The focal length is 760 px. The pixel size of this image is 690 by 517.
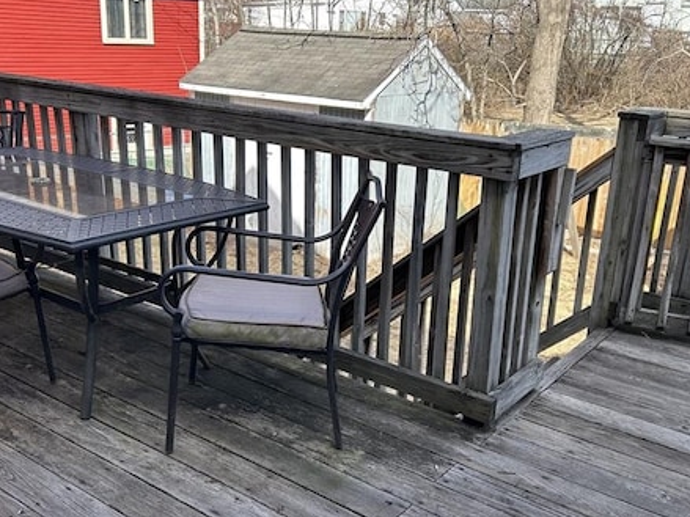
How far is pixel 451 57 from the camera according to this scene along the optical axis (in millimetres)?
15497

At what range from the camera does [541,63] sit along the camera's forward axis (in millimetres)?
11289

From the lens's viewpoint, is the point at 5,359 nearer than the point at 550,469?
No

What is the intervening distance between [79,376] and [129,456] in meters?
0.65

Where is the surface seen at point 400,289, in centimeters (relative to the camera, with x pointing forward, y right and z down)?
(312, 23, 13)

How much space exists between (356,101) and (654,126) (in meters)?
7.49

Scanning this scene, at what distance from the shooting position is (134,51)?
14831mm

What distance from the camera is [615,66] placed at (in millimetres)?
16202

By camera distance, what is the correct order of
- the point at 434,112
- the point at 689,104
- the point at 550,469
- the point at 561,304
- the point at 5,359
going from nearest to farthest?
the point at 550,469 → the point at 5,359 → the point at 561,304 → the point at 434,112 → the point at 689,104

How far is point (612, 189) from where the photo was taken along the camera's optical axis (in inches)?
132

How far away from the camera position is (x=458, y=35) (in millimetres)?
13198

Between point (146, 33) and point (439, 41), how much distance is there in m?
5.69

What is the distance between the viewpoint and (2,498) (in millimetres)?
2036

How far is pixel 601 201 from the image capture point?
10829 millimetres

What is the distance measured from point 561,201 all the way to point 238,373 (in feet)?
4.32

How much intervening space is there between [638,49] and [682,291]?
14.1m

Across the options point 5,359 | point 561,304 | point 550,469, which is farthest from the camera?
point 561,304

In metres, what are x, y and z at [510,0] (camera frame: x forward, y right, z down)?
(14.27, 3.04, -4.73)

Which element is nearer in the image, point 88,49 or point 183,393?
point 183,393

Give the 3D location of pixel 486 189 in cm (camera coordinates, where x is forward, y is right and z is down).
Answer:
(230, 43, -21)

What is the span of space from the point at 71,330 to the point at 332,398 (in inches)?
57.9

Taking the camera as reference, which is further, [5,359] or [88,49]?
[88,49]

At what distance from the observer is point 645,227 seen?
10.8 feet
